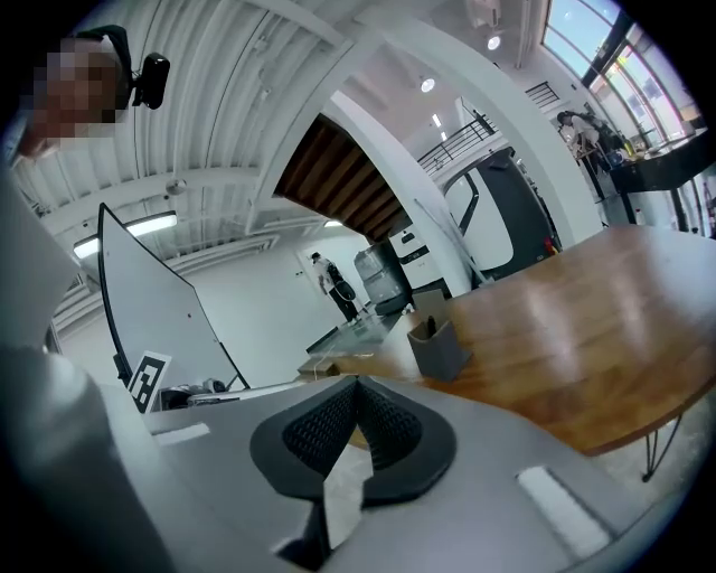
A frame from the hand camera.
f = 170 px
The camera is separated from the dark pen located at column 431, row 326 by 0.3 m.
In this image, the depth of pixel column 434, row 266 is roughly 1.8 m.
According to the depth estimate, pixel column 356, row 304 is 3.8 m from the camera.
